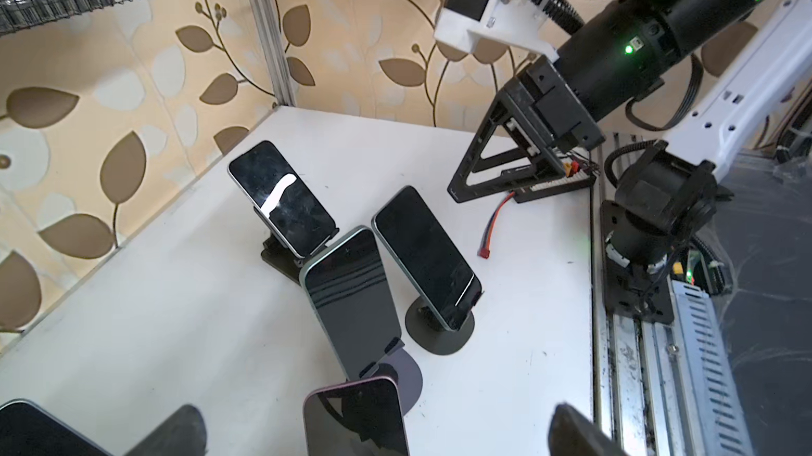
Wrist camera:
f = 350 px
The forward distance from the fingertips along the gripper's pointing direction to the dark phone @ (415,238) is 26 cm.
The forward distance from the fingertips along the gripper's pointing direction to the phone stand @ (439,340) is 25 cm.
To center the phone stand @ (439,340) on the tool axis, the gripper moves 7 cm right and 22 cm down.
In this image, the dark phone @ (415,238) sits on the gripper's right.
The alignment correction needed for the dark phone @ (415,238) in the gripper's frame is 4 cm right and 9 cm down.
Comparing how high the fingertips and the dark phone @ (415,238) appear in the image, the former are lower.
